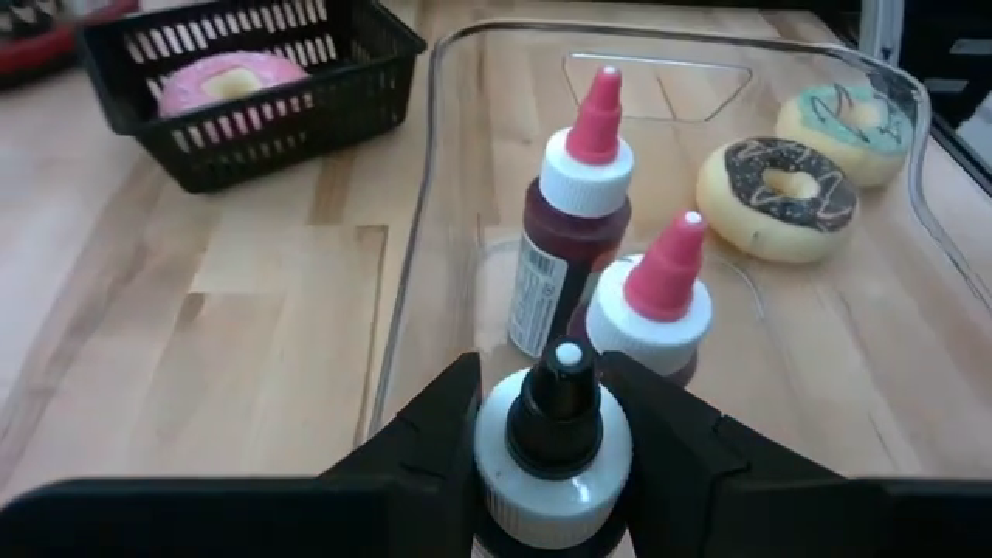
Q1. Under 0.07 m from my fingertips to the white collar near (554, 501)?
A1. yes

